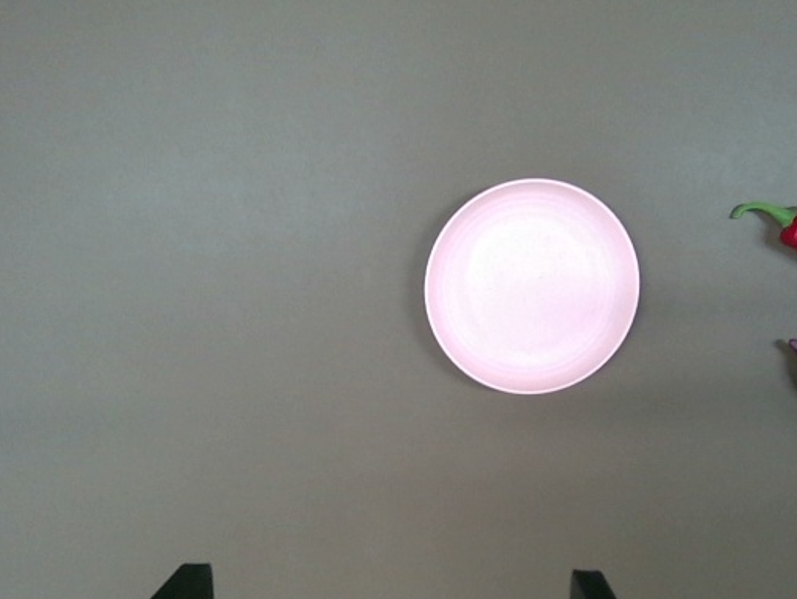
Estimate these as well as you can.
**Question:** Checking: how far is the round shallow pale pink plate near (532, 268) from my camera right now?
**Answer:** The round shallow pale pink plate near (532, 268) sits about 57.6 centimeters away.

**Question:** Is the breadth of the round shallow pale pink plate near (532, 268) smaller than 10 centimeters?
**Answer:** No.

